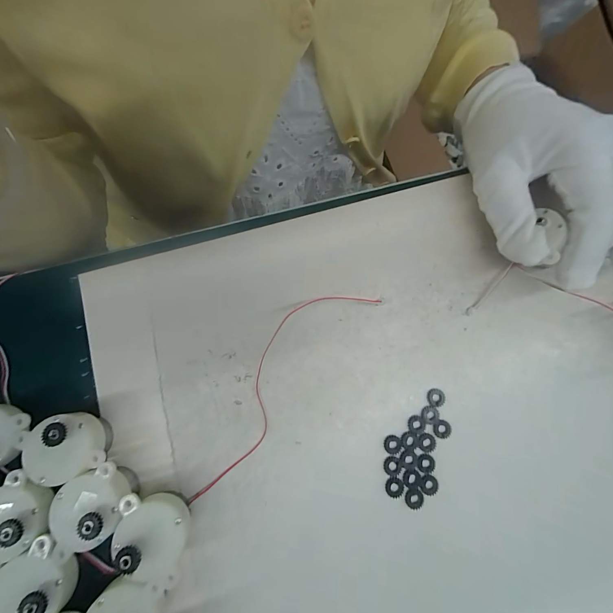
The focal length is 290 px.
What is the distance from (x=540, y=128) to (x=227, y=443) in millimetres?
256

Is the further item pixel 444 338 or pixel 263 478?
pixel 444 338

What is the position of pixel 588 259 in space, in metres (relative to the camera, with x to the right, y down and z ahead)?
(0.156, -0.026, 0.163)

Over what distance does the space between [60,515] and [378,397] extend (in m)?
0.172

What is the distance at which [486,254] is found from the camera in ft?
0.657

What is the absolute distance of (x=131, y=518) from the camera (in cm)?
14.0

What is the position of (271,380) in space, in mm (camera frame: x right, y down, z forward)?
(-21, 45, 180)

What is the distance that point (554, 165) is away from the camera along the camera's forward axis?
167 mm

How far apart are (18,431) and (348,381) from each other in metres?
0.175

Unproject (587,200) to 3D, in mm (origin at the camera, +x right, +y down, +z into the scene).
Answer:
(151, -57, 158)

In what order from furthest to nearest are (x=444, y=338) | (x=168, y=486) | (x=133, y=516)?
(x=444, y=338) → (x=168, y=486) → (x=133, y=516)

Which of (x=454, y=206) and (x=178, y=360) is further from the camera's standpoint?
(x=454, y=206)

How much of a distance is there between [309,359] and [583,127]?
0.198 metres

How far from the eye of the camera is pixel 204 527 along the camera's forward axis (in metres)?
0.161

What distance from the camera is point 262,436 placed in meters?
0.173

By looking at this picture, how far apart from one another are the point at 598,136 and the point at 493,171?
0.048 meters

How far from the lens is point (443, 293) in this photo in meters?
0.195

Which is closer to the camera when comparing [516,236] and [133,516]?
[133,516]

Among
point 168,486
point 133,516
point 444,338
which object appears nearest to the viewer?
point 133,516

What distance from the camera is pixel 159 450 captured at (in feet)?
0.553

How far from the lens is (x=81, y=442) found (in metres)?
0.147

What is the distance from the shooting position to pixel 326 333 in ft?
0.611

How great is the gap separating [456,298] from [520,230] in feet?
0.170
